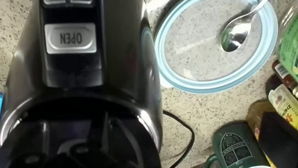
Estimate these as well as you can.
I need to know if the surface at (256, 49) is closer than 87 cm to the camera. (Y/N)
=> Y
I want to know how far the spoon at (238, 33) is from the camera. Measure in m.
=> 0.424 m.
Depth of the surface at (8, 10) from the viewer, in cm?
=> That's 37.5 cm.
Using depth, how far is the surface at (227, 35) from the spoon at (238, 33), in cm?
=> Close to 1.6 cm.
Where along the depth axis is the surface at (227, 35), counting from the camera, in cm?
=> It's roughly 42.5 cm from the lens.
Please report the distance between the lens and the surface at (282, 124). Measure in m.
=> The camera is 0.143 m from the surface at (282, 124).
